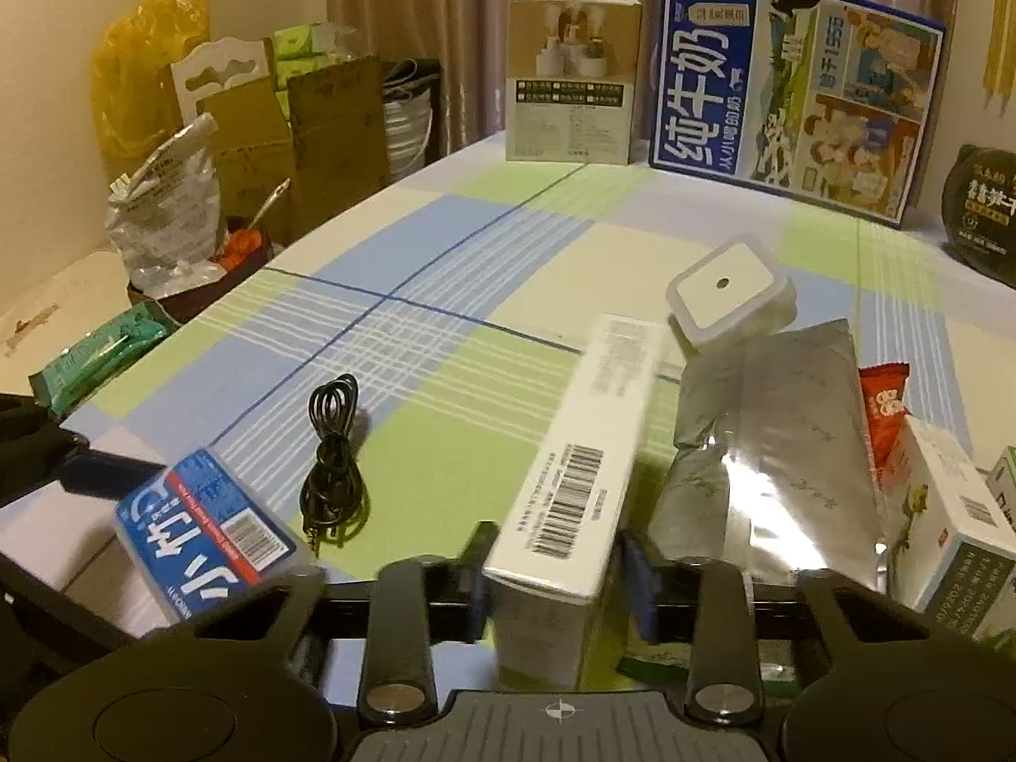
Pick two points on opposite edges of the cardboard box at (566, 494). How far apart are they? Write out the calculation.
Physical span ≈ 2.3 cm
Opposite edges: (523, 483), (622, 508)
Span in pixels = √((622 − 523)² + (508 − 483)²) = 102 px
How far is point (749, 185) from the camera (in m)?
0.527
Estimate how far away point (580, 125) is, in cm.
53.3
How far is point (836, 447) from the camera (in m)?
0.182
